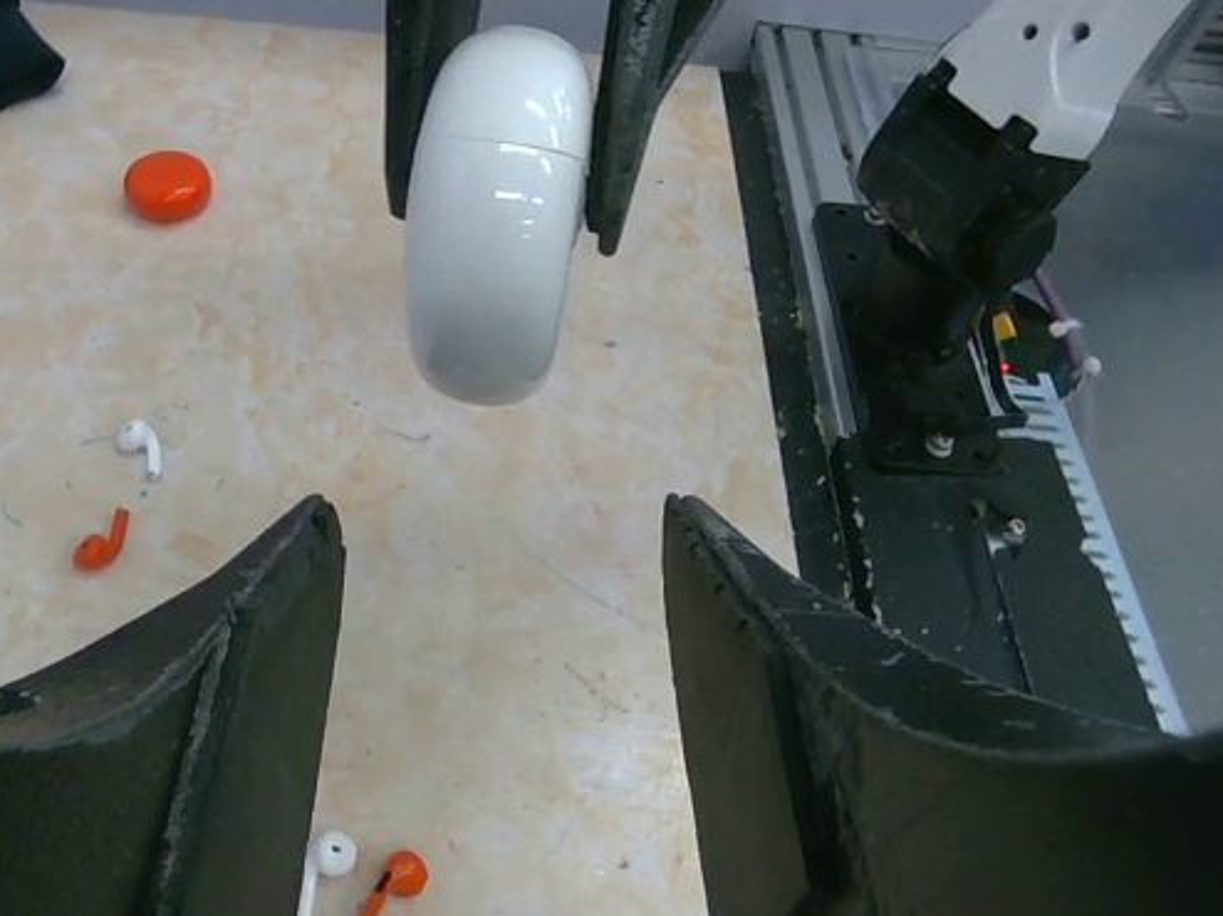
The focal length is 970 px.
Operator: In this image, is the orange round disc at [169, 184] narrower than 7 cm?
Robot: yes
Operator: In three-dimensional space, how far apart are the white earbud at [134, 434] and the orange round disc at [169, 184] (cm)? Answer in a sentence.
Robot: The Euclidean distance from the white earbud at [134, 434] to the orange round disc at [169, 184] measures 17.0 cm.
